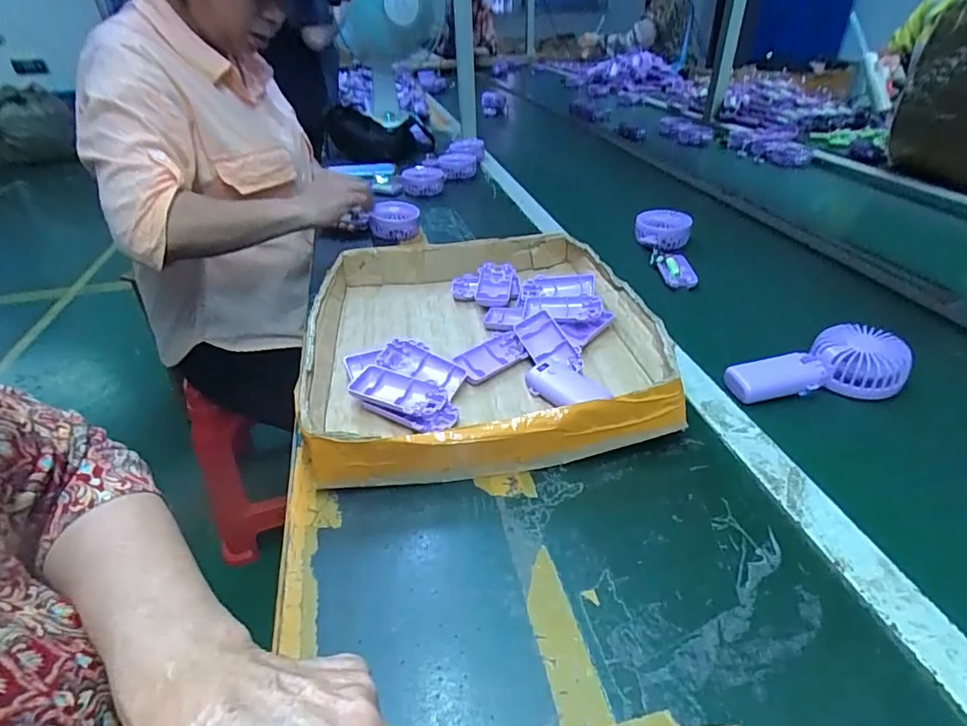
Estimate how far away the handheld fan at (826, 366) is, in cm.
54.2
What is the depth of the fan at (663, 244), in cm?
82.5
